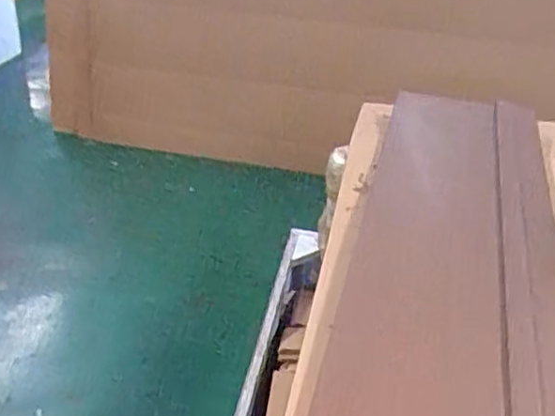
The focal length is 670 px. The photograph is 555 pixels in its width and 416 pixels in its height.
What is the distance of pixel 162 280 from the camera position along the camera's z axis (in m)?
2.068

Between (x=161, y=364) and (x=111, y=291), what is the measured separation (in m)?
0.305

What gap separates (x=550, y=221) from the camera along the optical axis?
1.087 meters

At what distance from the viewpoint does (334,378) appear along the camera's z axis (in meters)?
1.256

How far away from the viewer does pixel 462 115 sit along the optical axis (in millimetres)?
1226

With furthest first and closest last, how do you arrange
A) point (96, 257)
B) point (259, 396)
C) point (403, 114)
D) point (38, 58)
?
point (38, 58) > point (96, 257) > point (403, 114) > point (259, 396)

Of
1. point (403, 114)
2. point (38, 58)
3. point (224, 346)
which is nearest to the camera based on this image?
point (403, 114)

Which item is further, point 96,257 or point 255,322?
point 96,257

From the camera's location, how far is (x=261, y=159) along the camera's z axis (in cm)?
287.4

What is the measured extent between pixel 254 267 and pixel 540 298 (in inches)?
43.65

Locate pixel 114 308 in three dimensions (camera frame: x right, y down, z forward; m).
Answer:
(-0.493, 0.303, 2.022)

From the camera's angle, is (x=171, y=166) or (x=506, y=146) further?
(x=171, y=166)

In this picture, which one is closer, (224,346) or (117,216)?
(224,346)

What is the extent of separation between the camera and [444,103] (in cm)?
125.5

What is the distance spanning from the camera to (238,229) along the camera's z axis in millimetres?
2150

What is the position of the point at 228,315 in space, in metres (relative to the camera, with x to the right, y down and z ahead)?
(-0.142, 0.314, 1.943)

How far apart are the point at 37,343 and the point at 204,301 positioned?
1.573 ft

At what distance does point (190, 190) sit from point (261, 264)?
1.217 ft

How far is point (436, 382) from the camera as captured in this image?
3.899 feet

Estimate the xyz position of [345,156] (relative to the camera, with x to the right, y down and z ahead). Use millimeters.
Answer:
(122, -93, 1206)

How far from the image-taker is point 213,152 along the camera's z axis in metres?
2.689

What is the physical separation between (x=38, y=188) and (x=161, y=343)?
801 millimetres

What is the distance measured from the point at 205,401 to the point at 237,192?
701 mm
